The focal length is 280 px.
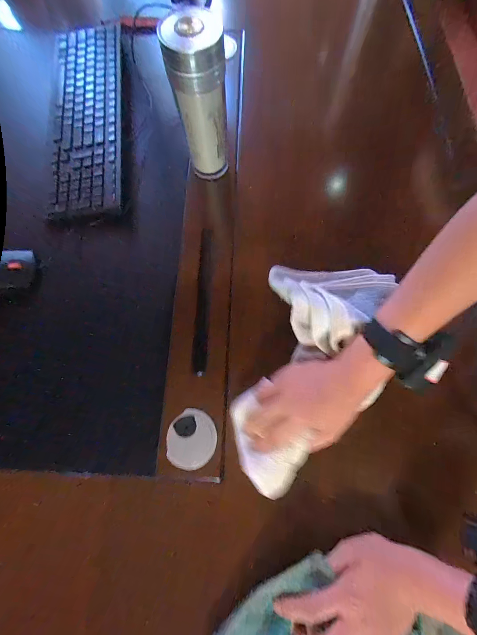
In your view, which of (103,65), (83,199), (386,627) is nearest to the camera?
(386,627)

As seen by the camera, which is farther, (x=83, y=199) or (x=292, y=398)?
(x=83, y=199)

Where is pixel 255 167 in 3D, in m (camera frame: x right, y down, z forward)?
(0.040, -0.352, 0.667)

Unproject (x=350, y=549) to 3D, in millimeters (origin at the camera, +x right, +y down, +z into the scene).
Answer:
(118, 245, 301)

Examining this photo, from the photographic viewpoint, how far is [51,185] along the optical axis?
0.448 meters

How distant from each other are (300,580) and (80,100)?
748 mm

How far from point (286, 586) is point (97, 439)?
27.5 cm

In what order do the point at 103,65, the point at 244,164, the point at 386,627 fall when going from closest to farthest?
the point at 386,627, the point at 103,65, the point at 244,164

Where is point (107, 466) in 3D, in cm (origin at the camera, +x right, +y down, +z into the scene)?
(-16.6, 19.0, 36.1)

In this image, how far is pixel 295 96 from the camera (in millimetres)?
653

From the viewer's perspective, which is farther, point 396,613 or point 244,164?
point 244,164

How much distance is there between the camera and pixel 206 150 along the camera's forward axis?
429 mm

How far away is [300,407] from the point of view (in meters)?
0.306

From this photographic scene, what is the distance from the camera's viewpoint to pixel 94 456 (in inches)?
14.29

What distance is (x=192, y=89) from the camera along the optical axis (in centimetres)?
32.9

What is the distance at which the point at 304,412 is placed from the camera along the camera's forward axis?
0.304 meters

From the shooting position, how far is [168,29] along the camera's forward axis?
0.948 feet

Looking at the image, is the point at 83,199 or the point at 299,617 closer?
the point at 299,617

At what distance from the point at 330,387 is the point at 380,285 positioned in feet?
0.510

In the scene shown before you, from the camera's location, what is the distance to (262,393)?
1.095ft

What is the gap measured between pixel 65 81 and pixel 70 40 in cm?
10.6

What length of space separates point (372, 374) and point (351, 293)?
118mm

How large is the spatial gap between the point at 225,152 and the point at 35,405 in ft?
1.448
